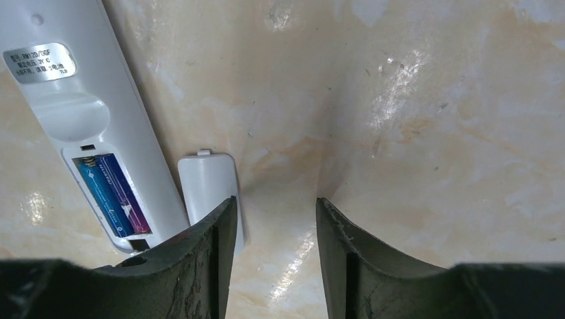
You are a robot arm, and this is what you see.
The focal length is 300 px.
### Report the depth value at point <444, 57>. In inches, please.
4.5in

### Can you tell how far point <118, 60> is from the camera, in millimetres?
119mm

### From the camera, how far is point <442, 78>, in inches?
4.6in

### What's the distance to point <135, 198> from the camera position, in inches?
5.4in

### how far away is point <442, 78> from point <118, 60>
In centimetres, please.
13.0cm

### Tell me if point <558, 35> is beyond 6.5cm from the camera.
Yep

